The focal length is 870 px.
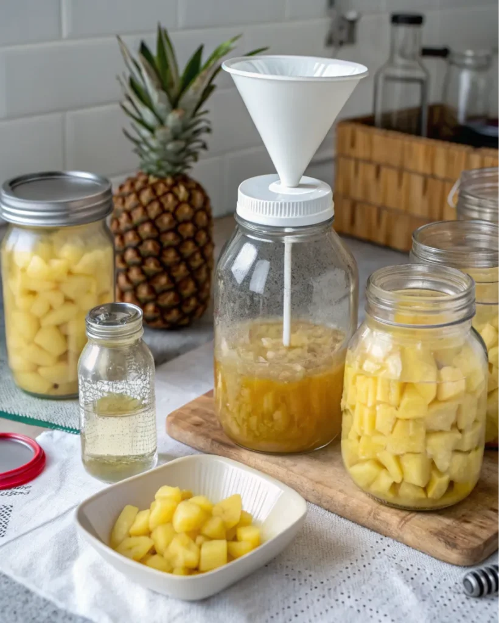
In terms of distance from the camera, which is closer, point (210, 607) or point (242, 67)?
point (210, 607)

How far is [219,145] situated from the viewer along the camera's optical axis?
1796mm

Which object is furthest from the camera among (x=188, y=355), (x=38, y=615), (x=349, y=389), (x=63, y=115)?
(x=63, y=115)

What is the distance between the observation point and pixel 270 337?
96 cm

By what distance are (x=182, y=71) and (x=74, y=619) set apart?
1168mm

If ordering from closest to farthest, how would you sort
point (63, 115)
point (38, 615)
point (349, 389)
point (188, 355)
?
point (38, 615) < point (349, 389) < point (188, 355) < point (63, 115)

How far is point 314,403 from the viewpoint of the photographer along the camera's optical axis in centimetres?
95

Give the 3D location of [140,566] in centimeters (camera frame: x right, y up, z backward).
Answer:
(-9, -22, -74)

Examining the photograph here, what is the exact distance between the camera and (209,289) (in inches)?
54.4

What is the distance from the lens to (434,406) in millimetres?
819

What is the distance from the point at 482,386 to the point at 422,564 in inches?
7.2

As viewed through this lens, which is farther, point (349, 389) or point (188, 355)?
point (188, 355)

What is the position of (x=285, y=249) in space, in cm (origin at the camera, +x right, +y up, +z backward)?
(4, 7, -92)

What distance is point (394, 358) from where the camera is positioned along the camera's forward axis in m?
0.83

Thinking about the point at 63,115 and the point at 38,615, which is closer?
the point at 38,615

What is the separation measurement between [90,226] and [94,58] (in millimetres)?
519

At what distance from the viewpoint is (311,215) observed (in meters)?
0.89

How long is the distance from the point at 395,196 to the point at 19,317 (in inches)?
31.8

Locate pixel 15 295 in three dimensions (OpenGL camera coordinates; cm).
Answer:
(-29, 2, -109)

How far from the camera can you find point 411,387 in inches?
32.3

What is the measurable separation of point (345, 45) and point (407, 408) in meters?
1.37

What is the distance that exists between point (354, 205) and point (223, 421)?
0.81m

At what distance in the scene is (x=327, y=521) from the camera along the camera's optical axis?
88 cm
